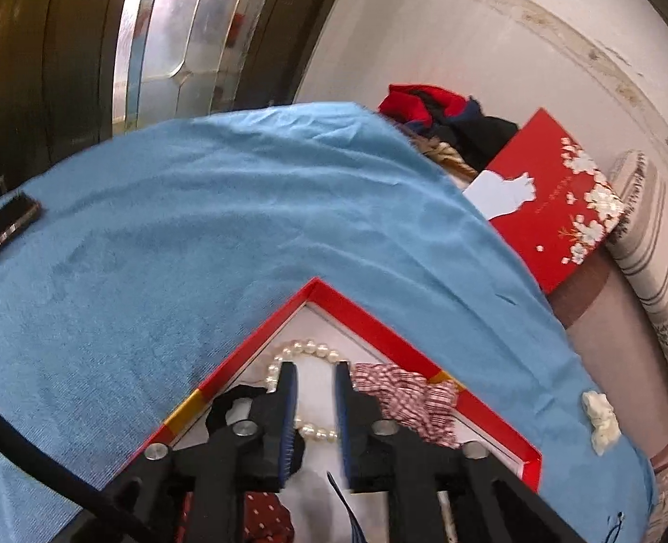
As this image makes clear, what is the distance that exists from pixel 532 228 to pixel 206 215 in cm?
46.8

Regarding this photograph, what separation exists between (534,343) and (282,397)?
37.7 cm

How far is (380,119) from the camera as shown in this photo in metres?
0.452

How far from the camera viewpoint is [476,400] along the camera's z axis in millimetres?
188

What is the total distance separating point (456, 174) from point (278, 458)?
1.736ft

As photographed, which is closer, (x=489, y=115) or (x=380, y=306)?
(x=380, y=306)

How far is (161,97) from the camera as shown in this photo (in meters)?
0.513

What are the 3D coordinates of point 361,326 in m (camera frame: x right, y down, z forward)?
(0.020, 0.038, 0.202)

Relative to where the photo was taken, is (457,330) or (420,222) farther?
(420,222)

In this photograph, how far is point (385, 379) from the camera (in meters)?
0.170

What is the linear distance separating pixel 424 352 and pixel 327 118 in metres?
0.373

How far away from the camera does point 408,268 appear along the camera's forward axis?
29.9 cm

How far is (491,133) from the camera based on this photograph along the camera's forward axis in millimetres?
513

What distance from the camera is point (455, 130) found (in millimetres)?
536

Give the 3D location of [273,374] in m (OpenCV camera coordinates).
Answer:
(-0.035, 0.059, 0.160)

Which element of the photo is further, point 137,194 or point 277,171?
point 277,171

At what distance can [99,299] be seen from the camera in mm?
144
